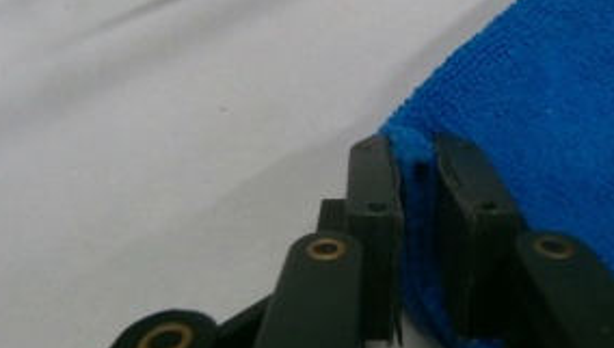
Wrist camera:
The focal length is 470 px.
[request] How far from the spot at (305, 35) is the spot at (128, 1) (centimeters)?
[reply] 5.0 cm.
[request] Measure how far the spot at (273, 55) and the spot at (189, 46) are from each other. (Unit: centimeters)
[reply] 2.3 cm.
[request] Work out how far the spot at (128, 1) is from the camera's viewpoint. (Unit: centimeters)
[reply] 13.5 cm.
